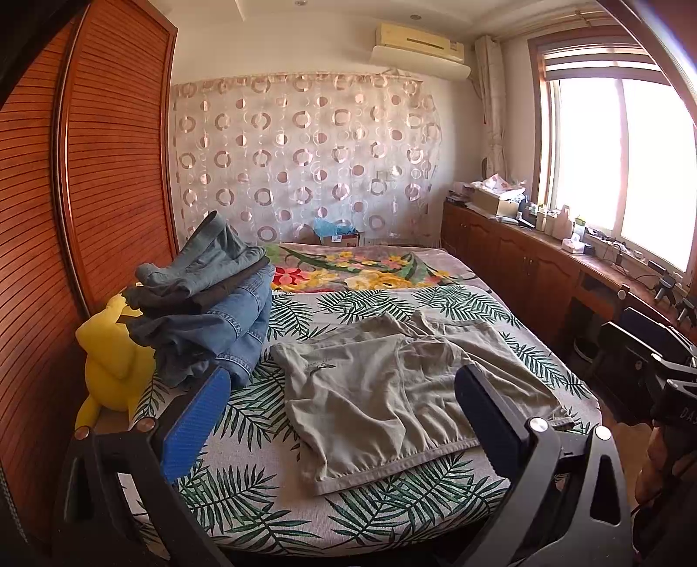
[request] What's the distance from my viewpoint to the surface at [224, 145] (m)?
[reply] 1.8 metres.
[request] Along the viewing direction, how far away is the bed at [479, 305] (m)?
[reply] 0.6 metres.
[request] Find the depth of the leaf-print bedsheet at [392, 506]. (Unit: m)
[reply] 0.2 metres.
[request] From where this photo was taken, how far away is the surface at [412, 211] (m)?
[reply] 2.3 metres.
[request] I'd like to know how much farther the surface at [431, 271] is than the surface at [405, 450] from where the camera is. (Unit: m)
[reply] 1.1 metres.
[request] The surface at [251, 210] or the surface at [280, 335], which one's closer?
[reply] The surface at [280, 335].
